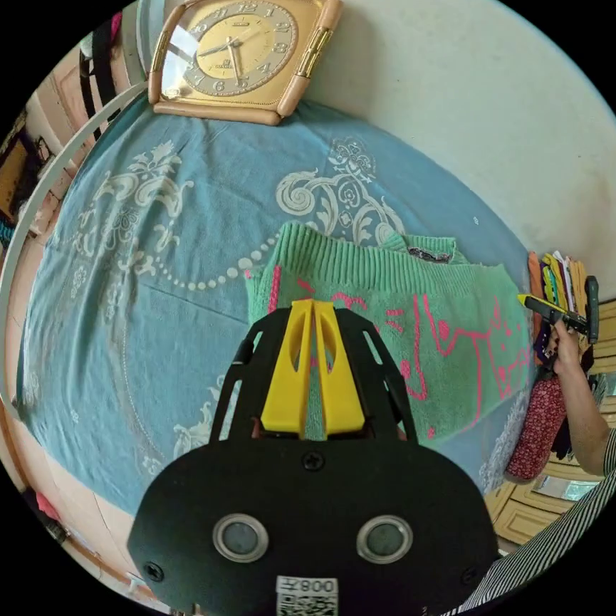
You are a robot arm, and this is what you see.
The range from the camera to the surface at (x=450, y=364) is 13.5 inches.
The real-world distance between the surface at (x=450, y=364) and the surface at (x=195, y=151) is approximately 30.4 inches.
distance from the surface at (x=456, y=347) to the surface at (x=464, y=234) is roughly 16.1 inches
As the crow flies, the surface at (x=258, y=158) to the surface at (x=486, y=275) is 28.0 inches.
